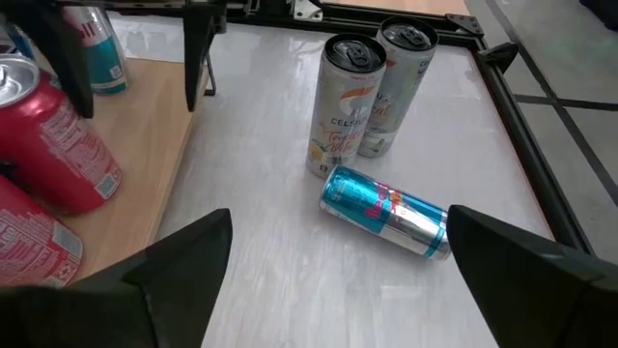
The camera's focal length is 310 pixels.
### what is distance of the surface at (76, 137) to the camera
22.7 cm

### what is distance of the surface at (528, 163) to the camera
41.5 cm

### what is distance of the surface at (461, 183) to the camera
39.6 cm

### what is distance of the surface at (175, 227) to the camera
32.9 cm

